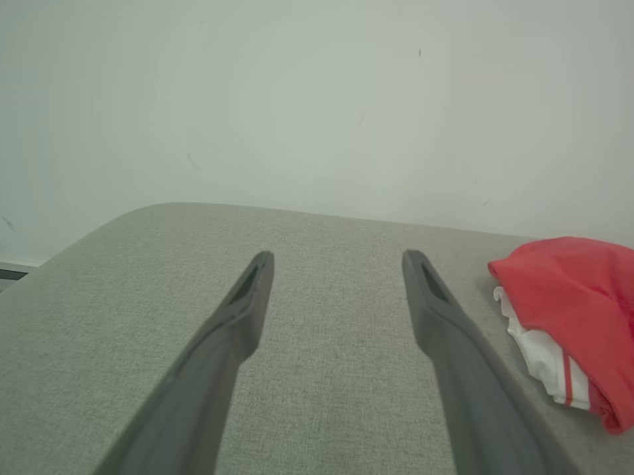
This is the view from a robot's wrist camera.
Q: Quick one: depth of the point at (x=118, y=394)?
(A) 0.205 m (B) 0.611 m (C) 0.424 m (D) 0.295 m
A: (A)
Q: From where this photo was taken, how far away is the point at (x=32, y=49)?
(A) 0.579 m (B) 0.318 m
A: (A)
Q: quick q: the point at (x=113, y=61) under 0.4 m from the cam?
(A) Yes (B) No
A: (B)
